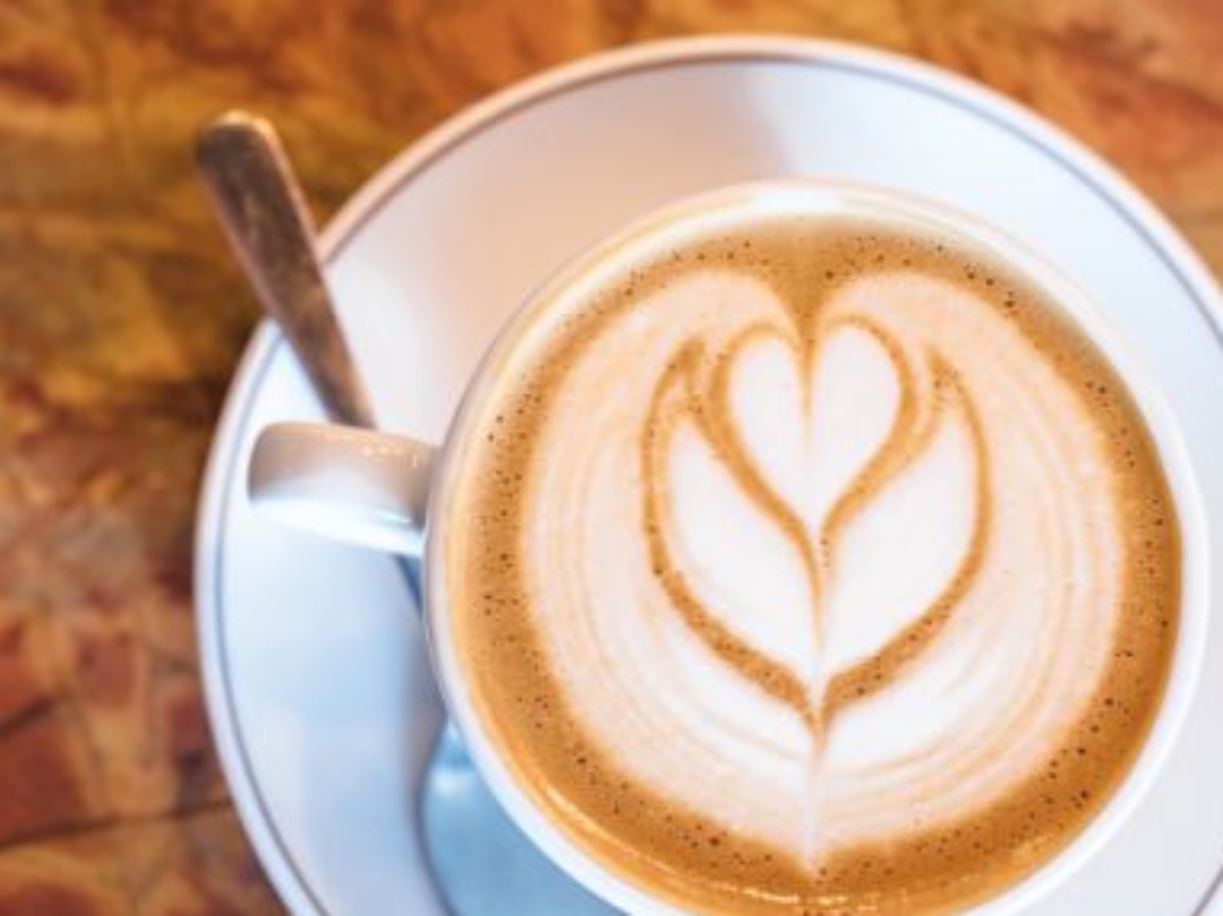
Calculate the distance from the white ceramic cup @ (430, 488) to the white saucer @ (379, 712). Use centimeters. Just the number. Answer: 5.1
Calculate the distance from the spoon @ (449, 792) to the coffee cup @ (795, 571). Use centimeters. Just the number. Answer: 6.5
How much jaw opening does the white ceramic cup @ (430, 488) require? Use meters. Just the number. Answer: 0.094
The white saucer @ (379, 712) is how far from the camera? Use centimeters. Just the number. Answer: 43.5
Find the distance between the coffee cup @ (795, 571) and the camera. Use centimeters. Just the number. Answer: 39.8
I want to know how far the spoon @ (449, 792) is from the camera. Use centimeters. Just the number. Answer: 43.6
